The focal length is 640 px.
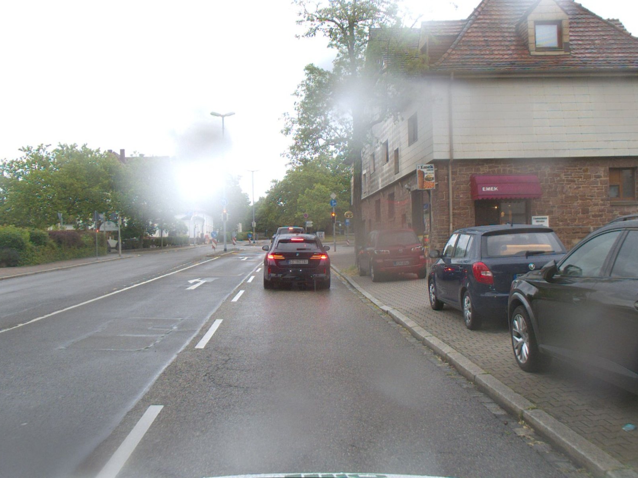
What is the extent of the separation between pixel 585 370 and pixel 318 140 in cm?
2123

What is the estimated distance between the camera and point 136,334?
9681 mm

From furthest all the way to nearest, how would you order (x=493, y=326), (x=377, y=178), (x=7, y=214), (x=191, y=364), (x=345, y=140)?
(x=7, y=214) > (x=377, y=178) > (x=345, y=140) > (x=493, y=326) > (x=191, y=364)

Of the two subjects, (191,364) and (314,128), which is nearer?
(191,364)

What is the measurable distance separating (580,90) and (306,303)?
15182 millimetres

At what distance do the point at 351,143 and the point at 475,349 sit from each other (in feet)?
50.6

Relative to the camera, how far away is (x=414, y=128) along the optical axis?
2744 cm

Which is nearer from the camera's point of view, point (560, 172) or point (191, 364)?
point (191, 364)

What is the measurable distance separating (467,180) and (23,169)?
61.3m

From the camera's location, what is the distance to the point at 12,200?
6650cm

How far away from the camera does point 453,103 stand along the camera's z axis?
23472 mm

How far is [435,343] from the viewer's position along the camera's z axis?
28.9 ft

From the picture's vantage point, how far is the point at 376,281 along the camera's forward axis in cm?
1933

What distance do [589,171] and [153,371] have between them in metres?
21.1

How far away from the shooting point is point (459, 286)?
30.9 ft

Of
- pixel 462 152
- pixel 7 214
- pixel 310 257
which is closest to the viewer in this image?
pixel 310 257

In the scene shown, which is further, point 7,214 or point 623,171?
point 7,214

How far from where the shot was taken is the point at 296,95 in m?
24.7

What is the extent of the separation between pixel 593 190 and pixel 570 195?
35.7 inches

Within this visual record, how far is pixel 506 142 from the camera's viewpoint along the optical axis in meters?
23.6

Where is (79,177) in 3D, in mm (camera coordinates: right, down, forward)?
(-26466, -6506, 70591)

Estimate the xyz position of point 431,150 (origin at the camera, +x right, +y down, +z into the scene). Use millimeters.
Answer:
(4140, -3106, 23788)

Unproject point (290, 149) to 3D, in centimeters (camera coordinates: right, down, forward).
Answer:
(-120, -359, 2708)
